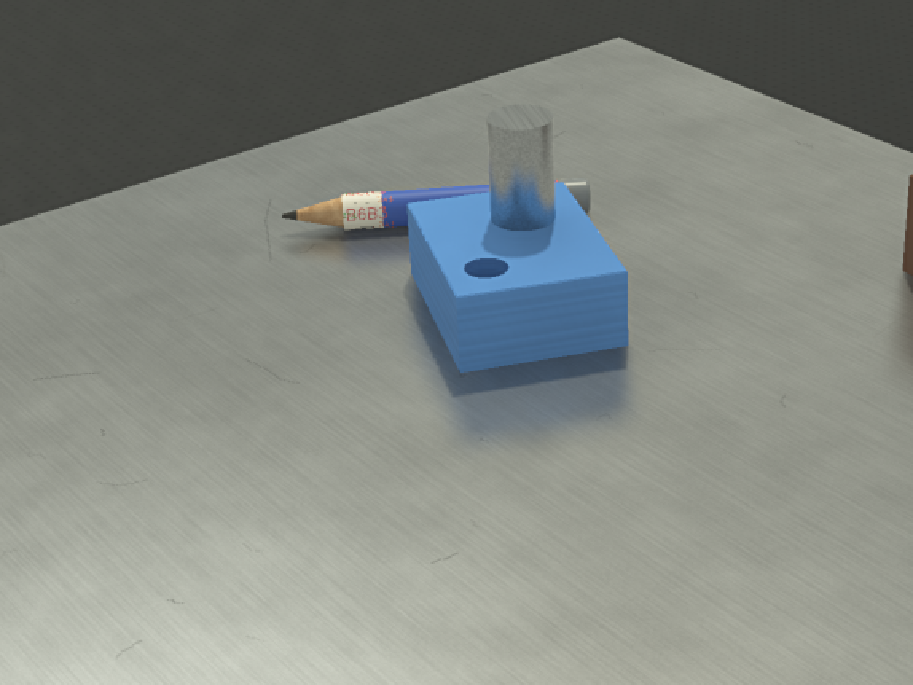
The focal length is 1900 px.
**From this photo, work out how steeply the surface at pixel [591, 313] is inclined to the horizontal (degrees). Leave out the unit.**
90

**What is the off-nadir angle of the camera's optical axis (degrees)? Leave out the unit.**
61

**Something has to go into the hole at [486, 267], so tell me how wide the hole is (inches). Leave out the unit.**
0.6

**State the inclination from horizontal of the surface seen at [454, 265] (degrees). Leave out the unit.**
1

